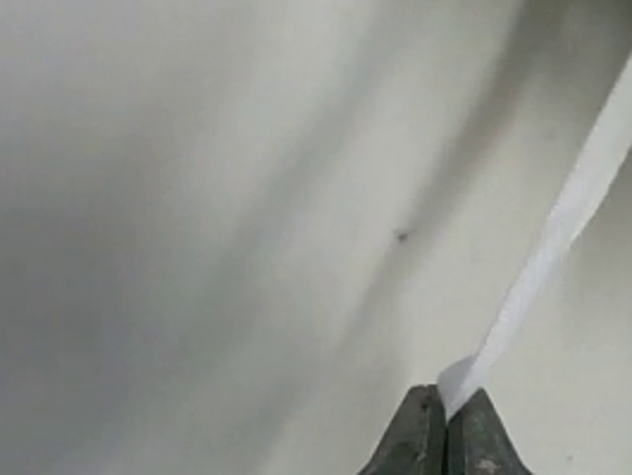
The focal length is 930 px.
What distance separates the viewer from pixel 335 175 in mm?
175

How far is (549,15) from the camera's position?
204 millimetres

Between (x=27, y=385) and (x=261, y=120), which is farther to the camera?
(x=261, y=120)

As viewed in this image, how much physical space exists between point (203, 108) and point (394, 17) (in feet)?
0.147

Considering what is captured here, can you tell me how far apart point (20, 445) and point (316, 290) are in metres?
0.056

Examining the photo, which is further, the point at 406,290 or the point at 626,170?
the point at 626,170

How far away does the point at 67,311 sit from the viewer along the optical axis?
14.9 centimetres

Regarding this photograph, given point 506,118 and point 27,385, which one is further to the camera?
point 506,118

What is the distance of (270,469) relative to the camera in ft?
0.544

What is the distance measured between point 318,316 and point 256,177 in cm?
2.7

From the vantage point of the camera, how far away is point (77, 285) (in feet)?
0.493

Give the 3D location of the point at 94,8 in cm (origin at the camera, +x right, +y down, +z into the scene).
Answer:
(-3.4, -3.5, 15.3)

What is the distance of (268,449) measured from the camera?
6.52 inches

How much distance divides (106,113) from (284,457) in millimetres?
66

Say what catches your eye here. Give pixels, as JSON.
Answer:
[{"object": "thin white strip", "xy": [578, 194]}]

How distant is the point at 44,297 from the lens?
0.148m

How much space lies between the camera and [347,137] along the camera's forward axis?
17.6 cm

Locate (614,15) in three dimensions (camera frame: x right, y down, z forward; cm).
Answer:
(7.0, -5.3, 21.4)
